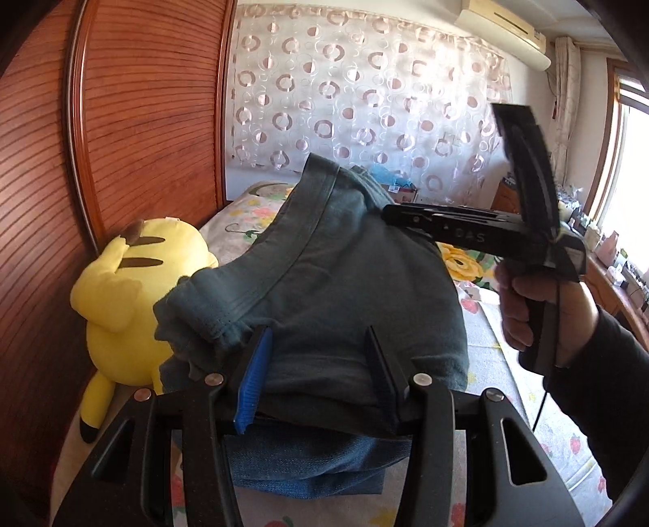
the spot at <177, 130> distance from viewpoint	64.1 centimetres
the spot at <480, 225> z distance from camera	15.2 centimetres
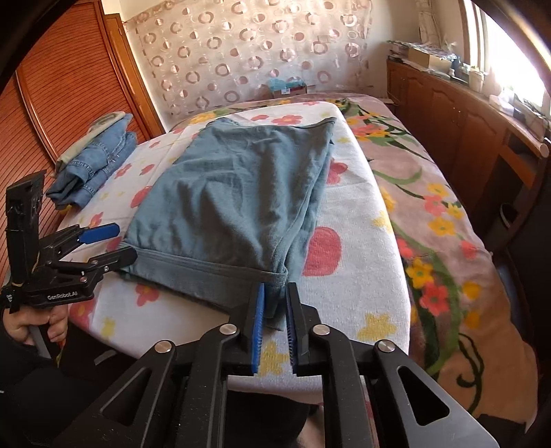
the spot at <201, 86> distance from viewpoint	202.1 centimetres
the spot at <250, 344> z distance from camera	7.7 centimetres
